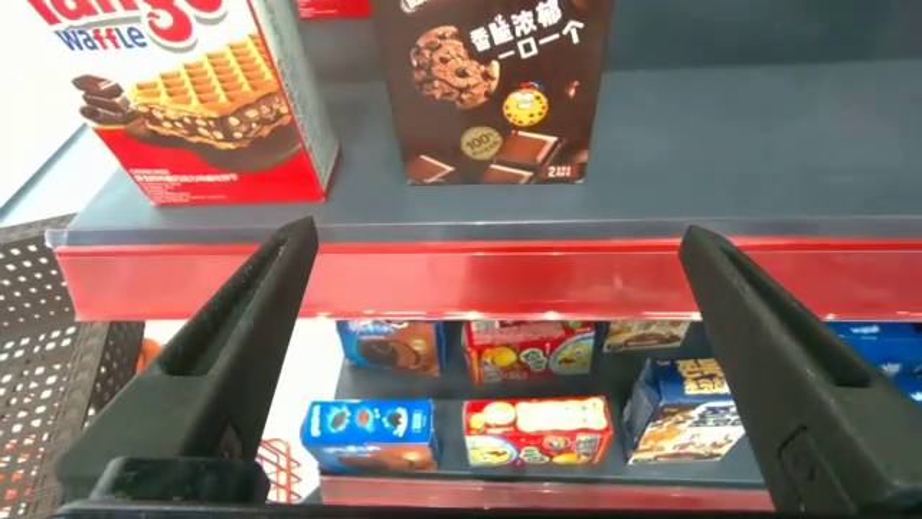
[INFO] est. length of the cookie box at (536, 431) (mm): 148
